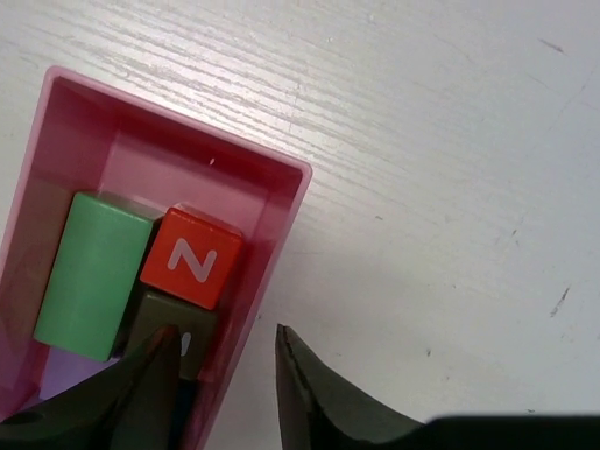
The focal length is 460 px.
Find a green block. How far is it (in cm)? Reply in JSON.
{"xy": [107, 232], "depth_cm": 16.2}
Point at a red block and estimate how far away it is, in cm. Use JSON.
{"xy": [192, 257], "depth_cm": 16.5}
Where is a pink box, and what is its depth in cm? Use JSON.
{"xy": [99, 139], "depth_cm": 16.8}
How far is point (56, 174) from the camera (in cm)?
14.0
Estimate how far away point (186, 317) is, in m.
0.17
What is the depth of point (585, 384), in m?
0.22
